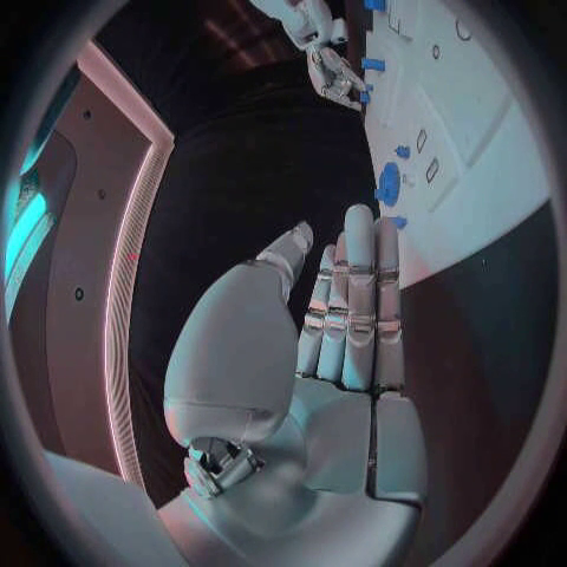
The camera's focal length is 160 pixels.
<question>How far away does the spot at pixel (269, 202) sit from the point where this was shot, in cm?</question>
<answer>69 centimetres</answer>
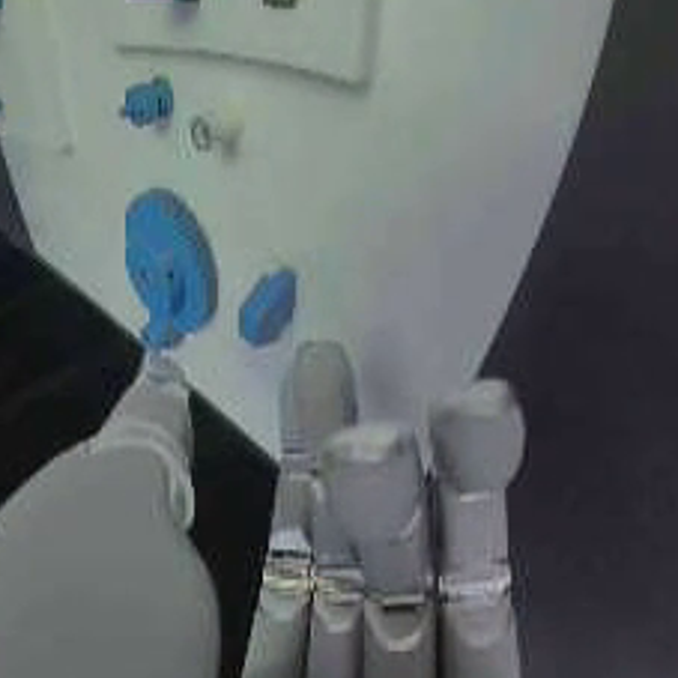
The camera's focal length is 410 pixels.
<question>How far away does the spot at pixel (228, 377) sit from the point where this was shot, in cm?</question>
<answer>21 centimetres</answer>
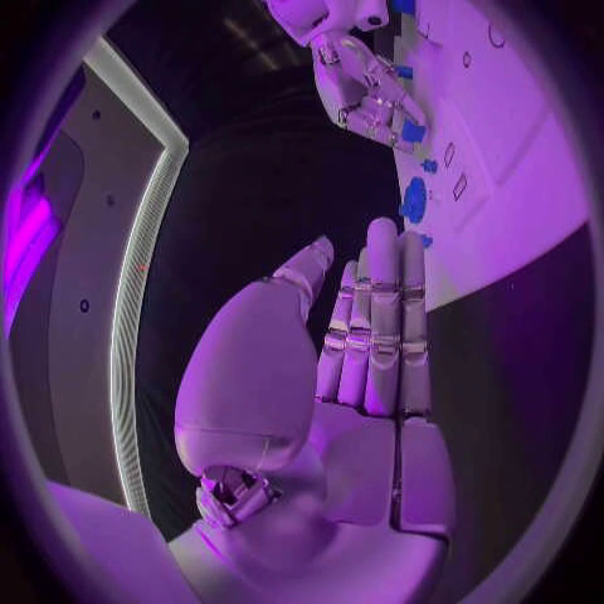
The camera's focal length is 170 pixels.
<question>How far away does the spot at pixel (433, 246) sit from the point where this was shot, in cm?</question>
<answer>19 centimetres</answer>
